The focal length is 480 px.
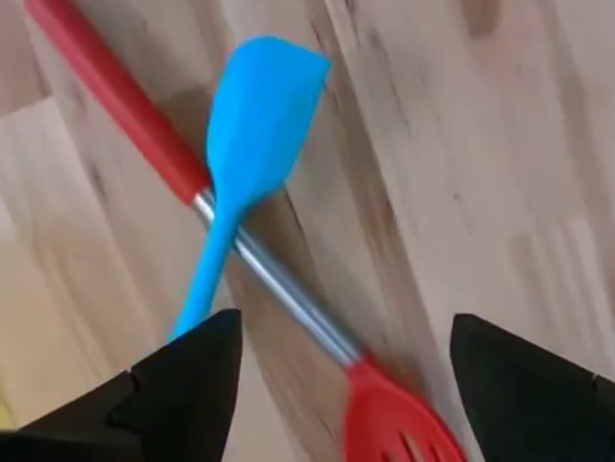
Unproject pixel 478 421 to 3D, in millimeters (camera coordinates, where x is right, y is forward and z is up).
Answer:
(31, 85, -34)

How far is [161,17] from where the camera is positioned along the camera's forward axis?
22.1 cm

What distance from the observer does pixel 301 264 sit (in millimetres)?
236

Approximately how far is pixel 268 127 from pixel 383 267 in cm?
9.0

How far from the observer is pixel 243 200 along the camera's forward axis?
20.2 cm

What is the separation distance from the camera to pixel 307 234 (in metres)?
0.234

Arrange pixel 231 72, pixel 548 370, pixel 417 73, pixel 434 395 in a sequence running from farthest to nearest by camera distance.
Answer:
pixel 434 395, pixel 417 73, pixel 231 72, pixel 548 370

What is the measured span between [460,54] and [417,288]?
0.110m

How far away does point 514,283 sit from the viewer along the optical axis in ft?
0.769

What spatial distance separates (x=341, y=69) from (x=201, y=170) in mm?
79

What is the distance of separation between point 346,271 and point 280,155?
7.1 centimetres

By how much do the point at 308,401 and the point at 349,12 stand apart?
0.619 ft

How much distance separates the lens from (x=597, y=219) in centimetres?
22.9

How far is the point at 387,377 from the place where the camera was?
227 mm

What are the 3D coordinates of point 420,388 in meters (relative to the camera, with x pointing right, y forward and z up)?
(0.058, 0.244, -0.081)

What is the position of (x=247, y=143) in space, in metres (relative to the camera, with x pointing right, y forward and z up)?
(-0.024, 0.194, 0.035)

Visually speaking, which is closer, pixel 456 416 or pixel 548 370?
pixel 548 370

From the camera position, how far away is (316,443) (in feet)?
0.818

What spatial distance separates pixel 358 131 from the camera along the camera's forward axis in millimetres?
226

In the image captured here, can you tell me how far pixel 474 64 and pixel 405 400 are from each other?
0.157 m

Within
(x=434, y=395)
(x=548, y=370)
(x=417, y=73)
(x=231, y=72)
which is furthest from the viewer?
(x=434, y=395)

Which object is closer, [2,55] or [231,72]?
[231,72]

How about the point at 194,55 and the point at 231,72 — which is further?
the point at 194,55
